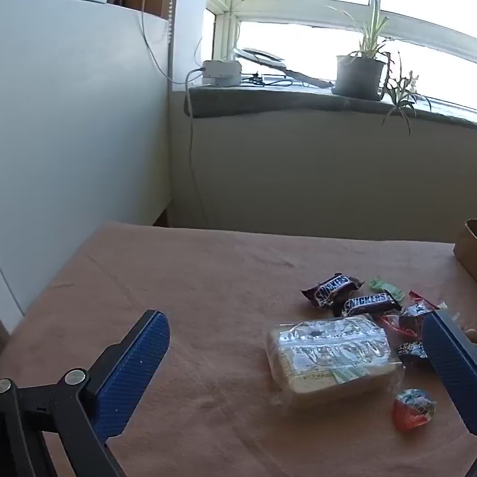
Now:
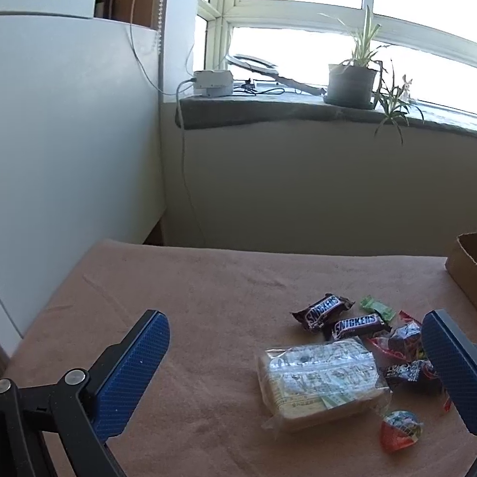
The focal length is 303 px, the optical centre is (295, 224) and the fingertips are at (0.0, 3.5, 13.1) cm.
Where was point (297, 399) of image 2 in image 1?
[307, 372]
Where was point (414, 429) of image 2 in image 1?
[427, 407]
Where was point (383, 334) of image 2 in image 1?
[393, 312]
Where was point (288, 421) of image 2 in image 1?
[298, 396]
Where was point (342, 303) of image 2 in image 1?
[351, 282]
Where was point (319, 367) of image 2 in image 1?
[331, 341]
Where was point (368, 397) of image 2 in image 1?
[381, 371]
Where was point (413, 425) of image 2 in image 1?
[426, 403]
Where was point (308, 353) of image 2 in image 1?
[318, 328]
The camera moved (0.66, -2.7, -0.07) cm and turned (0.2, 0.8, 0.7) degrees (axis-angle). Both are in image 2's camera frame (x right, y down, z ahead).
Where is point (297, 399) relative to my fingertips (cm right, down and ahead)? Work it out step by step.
In image 1: (307, 372)
Lens distortion: too large to triangulate
Estimated depth ~ 22.8 cm
Right of the camera ~ 0.1 cm
Down from the camera ~ 15.0 cm
Offset = (right, down, depth) - fingertips = (0.1, 15.0, 22.8) - (0.0, 3.5, 13.1) = (0.1, 11.5, 9.7) cm
Would the fingertips close on that exact spot? no
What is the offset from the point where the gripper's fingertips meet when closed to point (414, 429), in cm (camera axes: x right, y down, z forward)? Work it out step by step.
In image 1: (427, 407)
Lens distortion: too large to triangulate
Estimated depth ~ 21.3 cm
Right of the camera ~ 10.8 cm
Down from the camera ~ 18.7 cm
Offset = (right, down, depth) - fingertips = (10.8, 18.7, 21.3) - (0.0, 3.5, 13.1) = (10.8, 15.2, 8.2) cm
Would the fingertips close on that exact spot? no
